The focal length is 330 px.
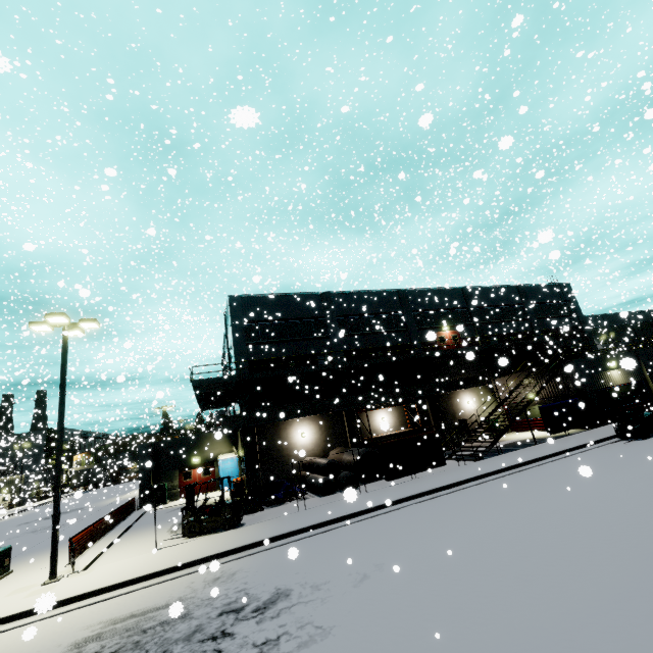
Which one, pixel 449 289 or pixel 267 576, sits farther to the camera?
pixel 449 289

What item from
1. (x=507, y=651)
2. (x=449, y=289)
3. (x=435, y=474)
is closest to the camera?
(x=507, y=651)

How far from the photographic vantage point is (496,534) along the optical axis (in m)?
9.38

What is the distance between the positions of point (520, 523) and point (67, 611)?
13648mm

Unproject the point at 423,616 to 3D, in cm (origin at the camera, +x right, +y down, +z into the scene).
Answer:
(188, 559, 629)

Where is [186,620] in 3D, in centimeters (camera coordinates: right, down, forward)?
(-337, 706, 784)

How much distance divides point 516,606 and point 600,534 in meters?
3.99

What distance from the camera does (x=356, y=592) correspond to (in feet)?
25.1

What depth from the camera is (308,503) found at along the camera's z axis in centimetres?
1720

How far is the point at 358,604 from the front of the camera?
7.12m

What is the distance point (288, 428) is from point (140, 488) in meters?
14.0

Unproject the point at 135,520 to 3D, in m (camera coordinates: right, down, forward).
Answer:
(-12.37, 12.57, 21.11)

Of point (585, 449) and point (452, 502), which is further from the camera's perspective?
point (585, 449)

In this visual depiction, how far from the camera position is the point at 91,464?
74.8 meters

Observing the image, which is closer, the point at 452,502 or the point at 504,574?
the point at 504,574

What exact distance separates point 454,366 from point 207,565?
26.4 m

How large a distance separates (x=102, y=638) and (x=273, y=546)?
5279mm

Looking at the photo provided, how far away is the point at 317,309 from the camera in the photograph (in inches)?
1135

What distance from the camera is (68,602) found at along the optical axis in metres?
9.95

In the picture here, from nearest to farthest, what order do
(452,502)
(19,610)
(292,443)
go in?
(19,610) < (452,502) < (292,443)

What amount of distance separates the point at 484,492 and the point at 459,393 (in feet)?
58.6

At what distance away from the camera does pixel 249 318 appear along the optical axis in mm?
26609

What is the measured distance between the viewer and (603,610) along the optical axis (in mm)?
5547
